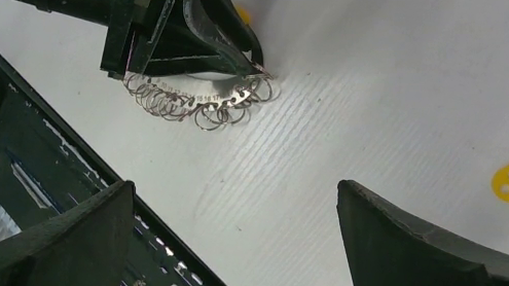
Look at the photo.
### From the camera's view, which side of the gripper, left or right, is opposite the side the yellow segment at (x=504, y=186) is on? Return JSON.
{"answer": "left"}

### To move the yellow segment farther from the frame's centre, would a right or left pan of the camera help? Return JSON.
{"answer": "left"}

